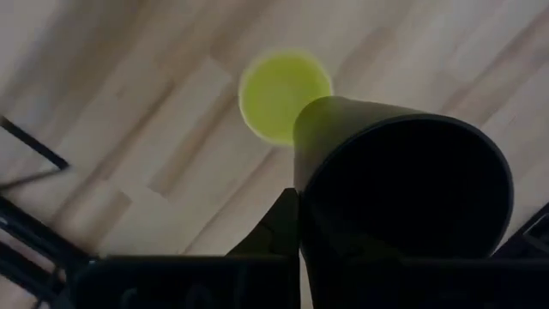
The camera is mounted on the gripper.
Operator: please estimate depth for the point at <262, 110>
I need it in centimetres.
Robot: 25.0
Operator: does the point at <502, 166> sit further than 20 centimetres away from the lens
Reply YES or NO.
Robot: NO
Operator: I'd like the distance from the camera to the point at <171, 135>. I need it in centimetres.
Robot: 33.8
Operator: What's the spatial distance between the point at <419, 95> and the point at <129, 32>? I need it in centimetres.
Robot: 35.0
